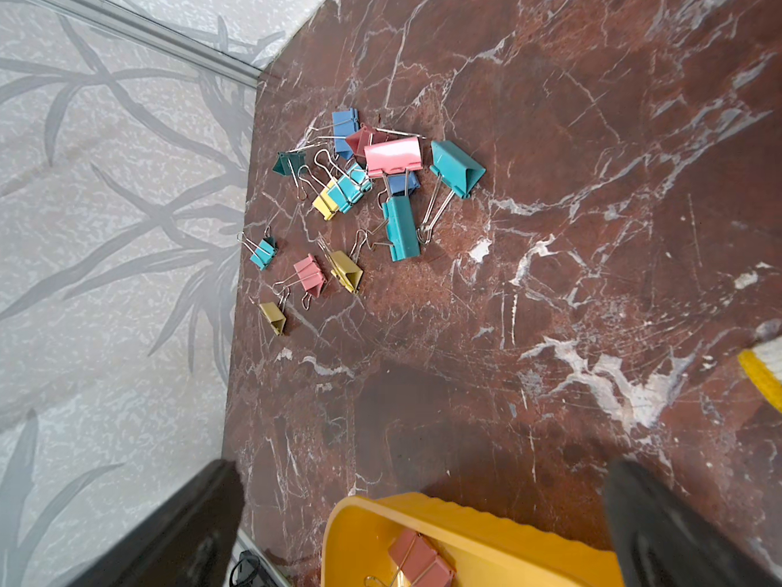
wrist-cam vertical offset from the gripper axis to the pink clip at (420, 561): down by 0.223 meters
the pink clip at (420, 561) sideways correction: left by 0.001 meters
the pink clip at (420, 561) forward offset from fingertips along the tool axis: 0.096 meters
